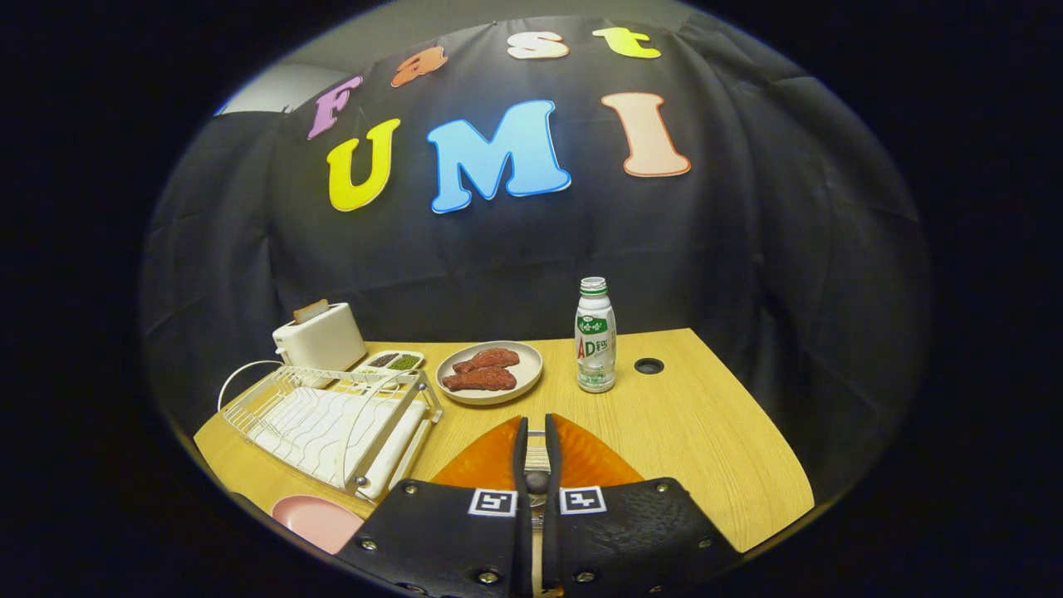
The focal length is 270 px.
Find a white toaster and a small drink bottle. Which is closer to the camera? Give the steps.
White toaster: at (320, 335), depth ≈ 45.1 cm
Small drink bottle: at (596, 335), depth ≈ 36.6 cm
Compare the depths: 36.6 < 45.1
Answer: small drink bottle
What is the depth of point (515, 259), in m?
0.604
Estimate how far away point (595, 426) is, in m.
0.329
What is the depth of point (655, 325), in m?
0.612
